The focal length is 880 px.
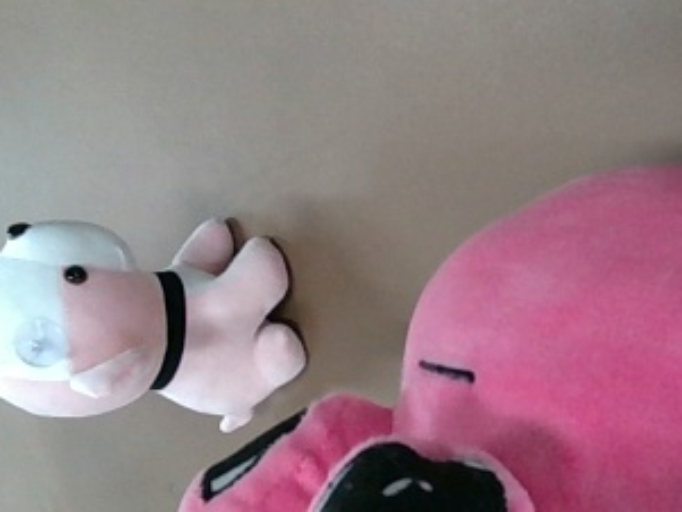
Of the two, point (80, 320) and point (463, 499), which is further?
point (80, 320)

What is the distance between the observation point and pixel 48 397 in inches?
19.27

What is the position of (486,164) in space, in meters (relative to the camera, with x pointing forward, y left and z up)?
(0.392, -0.065, 0.041)

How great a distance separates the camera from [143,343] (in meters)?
0.498

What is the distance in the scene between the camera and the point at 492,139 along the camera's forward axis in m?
0.385

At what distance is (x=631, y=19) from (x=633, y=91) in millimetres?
26

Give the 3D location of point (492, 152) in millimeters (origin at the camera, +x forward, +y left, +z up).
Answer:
(388, -67, 45)

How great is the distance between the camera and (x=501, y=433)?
184 millimetres

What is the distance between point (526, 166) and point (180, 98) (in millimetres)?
296

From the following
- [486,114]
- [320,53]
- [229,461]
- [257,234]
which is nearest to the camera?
[229,461]

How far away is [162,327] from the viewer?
0.512m

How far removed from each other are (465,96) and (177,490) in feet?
1.904

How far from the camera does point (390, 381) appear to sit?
50.2 cm

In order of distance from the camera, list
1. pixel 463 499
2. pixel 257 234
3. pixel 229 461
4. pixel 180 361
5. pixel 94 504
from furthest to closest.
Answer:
pixel 94 504
pixel 257 234
pixel 180 361
pixel 229 461
pixel 463 499

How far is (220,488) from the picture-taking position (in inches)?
7.33

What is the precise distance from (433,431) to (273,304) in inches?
14.11

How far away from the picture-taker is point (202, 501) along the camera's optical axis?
0.185 meters

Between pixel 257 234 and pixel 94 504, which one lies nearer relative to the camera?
pixel 257 234

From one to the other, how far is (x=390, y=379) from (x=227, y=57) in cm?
21.0

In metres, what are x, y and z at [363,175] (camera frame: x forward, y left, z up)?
(0.466, -0.013, 0.041)

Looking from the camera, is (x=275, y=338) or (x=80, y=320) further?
(x=275, y=338)

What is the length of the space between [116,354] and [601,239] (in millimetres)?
335

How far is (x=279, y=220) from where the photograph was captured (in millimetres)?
545
